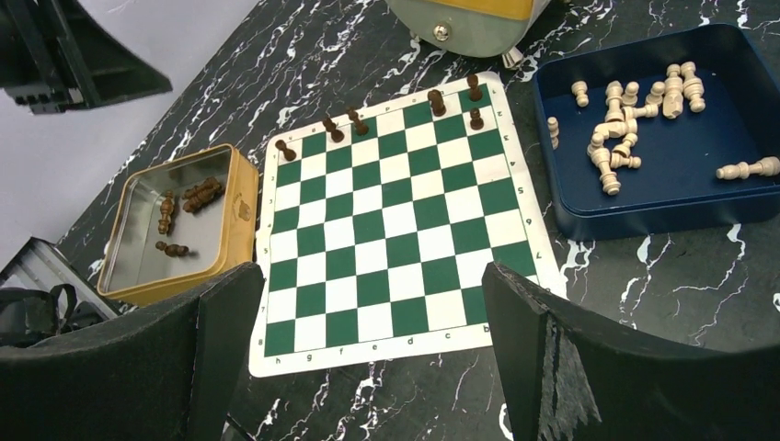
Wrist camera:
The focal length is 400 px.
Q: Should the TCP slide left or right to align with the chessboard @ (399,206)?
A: Right
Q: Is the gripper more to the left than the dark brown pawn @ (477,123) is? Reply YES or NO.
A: YES
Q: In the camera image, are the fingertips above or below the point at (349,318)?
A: Above
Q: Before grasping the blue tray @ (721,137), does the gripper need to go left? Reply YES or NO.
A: NO
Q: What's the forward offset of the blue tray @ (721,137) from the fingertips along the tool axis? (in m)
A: ~0.220 metres
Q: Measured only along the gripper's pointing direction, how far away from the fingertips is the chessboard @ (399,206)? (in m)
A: ~0.230 metres
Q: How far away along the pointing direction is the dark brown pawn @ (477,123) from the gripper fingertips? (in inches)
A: ~12.2 inches
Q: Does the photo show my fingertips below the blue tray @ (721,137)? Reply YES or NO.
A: YES
